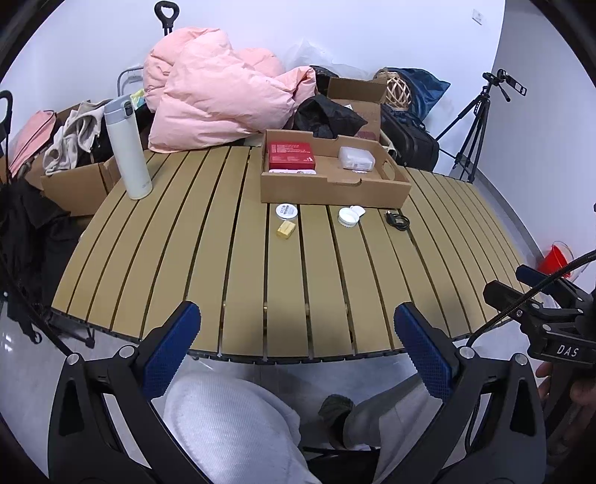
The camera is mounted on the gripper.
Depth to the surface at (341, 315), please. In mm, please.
297 mm.

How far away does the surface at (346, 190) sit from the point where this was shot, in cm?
41.7 cm.

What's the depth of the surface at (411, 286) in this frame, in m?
0.340 m.

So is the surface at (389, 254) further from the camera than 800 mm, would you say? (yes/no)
No.

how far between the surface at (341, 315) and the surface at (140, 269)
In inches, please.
12.3 in.

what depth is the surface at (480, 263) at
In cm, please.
39.3 cm.

